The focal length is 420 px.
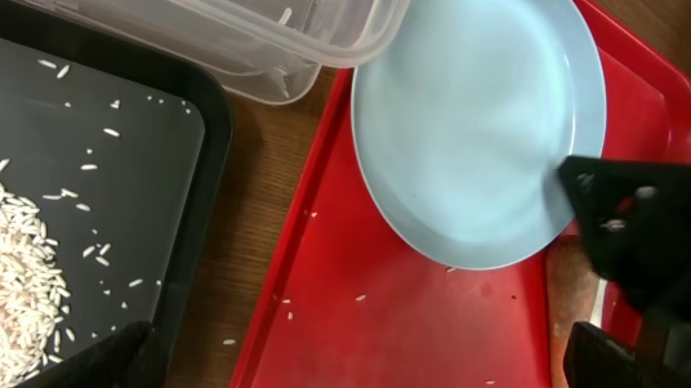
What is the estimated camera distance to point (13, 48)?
181mm

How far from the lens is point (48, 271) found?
0.19 meters

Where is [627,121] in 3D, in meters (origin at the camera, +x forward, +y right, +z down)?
(0.311, 0.218, -0.056)

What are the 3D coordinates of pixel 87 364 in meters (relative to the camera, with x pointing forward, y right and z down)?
(0.074, -0.045, 0.030)

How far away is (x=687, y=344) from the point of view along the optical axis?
0.34m

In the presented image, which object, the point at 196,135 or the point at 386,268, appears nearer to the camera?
the point at 196,135

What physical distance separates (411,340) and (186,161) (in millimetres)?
170

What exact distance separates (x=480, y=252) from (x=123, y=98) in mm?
213

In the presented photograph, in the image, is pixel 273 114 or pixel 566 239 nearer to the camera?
pixel 273 114

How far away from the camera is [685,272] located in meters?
0.17

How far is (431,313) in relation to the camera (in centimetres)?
26.5

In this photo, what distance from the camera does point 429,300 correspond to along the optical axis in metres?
0.26

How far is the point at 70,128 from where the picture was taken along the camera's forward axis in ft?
0.62

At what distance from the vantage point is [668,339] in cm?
35.0

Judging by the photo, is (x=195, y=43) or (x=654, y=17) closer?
(x=195, y=43)

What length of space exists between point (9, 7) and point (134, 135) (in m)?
0.06

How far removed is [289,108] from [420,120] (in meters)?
0.08

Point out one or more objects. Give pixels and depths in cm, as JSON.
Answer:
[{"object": "loose white rice grains", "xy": [4, 284], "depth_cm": 18.7}, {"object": "black tub", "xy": [157, 130], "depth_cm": 20.3}]
